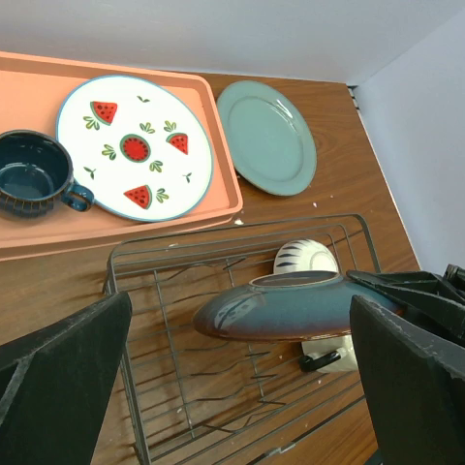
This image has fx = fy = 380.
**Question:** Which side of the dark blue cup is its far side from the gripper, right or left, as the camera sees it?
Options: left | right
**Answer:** left

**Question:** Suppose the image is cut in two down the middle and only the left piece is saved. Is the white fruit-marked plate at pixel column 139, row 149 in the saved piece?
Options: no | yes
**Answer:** yes

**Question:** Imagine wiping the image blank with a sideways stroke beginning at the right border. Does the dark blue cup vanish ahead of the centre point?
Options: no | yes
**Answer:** no

